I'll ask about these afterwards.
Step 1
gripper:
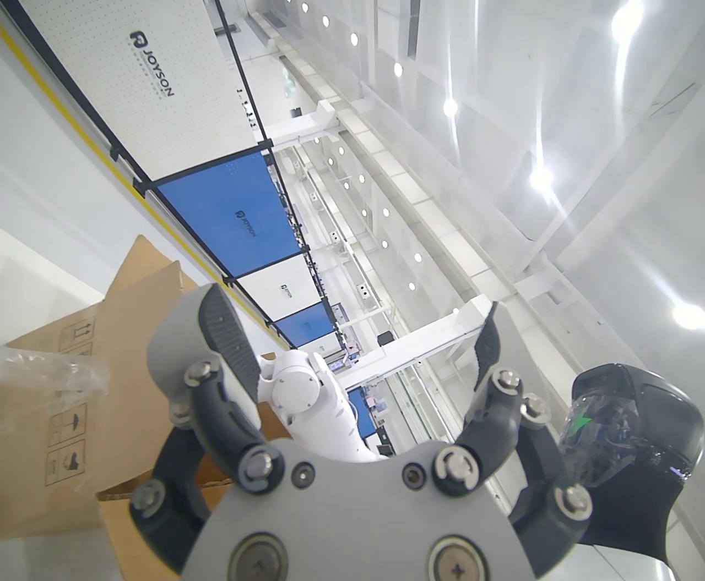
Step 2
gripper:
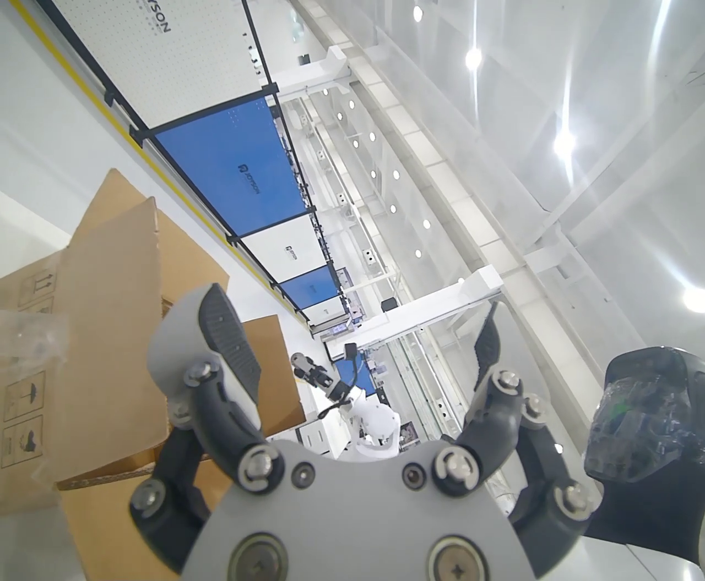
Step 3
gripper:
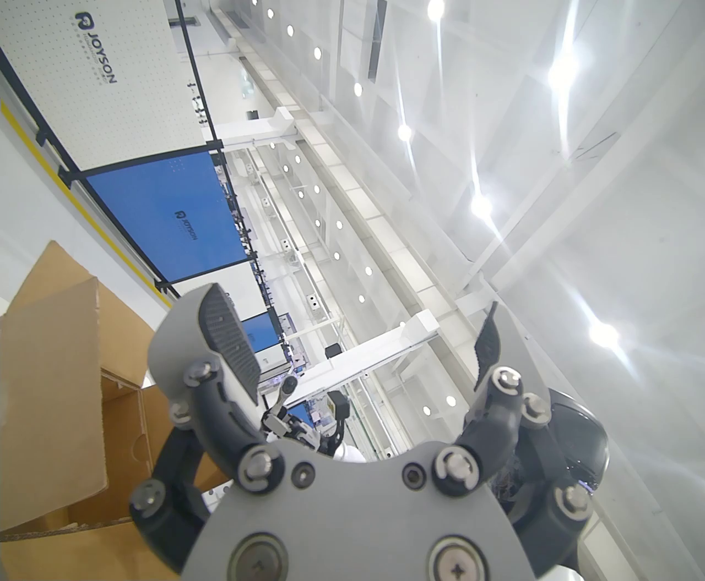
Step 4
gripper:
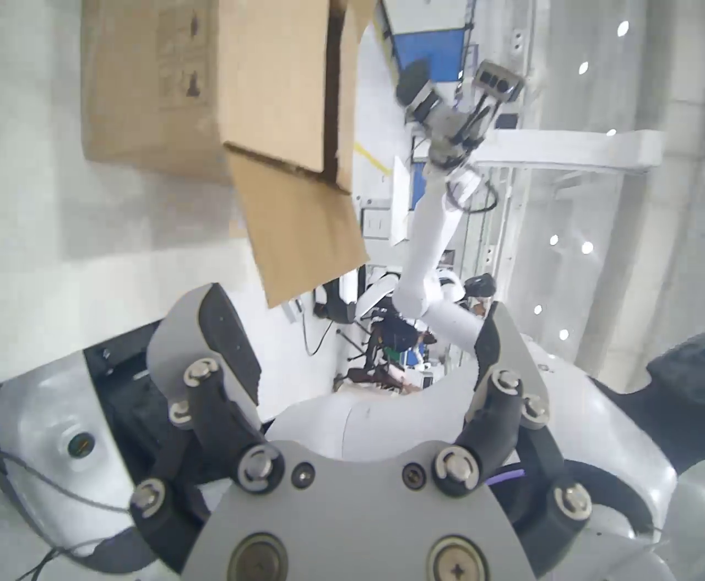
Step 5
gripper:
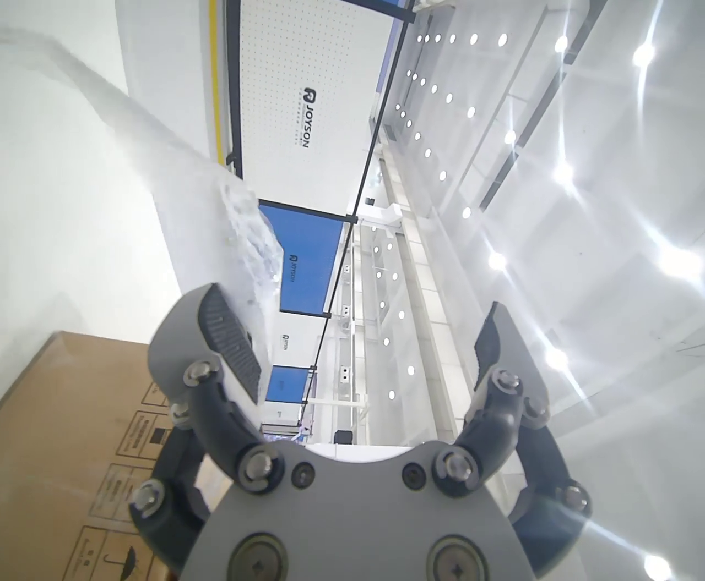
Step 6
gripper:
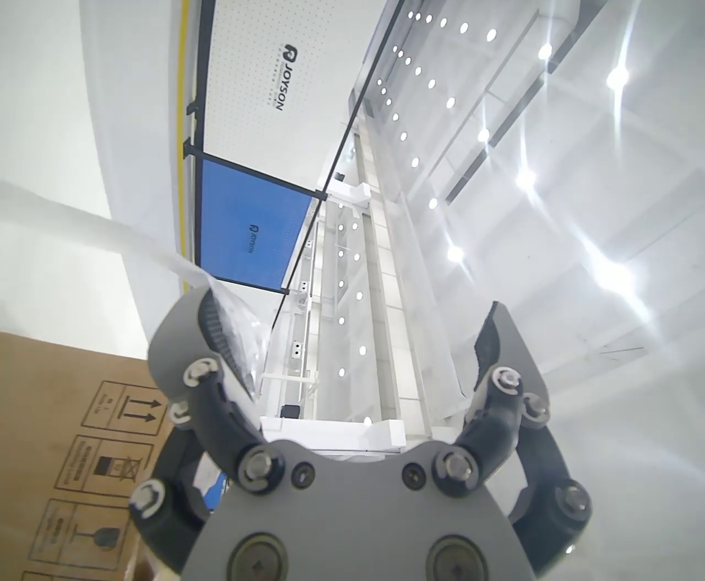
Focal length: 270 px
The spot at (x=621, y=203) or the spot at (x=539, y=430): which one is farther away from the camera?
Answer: the spot at (x=621, y=203)
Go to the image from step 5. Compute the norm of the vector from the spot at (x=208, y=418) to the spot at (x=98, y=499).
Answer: 18 centimetres
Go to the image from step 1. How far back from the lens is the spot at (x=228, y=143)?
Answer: 214 centimetres
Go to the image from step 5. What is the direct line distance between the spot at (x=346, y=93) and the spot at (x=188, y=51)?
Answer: 99 centimetres
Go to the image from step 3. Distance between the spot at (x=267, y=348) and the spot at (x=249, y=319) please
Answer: 133 centimetres
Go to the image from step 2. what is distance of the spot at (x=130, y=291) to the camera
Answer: 22 centimetres
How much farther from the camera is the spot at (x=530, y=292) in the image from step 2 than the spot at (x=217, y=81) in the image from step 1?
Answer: 338 centimetres
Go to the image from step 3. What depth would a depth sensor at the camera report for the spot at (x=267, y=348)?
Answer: 548 centimetres
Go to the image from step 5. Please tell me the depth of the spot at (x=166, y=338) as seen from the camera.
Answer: 8 centimetres
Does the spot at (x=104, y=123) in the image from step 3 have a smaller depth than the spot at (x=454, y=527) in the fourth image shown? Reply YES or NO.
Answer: NO
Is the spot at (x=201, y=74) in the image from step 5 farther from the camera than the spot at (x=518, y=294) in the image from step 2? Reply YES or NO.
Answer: NO
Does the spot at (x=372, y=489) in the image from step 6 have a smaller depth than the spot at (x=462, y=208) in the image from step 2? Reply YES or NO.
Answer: YES
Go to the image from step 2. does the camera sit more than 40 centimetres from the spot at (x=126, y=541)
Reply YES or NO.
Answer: NO
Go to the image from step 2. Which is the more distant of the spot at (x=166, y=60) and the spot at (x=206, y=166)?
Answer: the spot at (x=206, y=166)
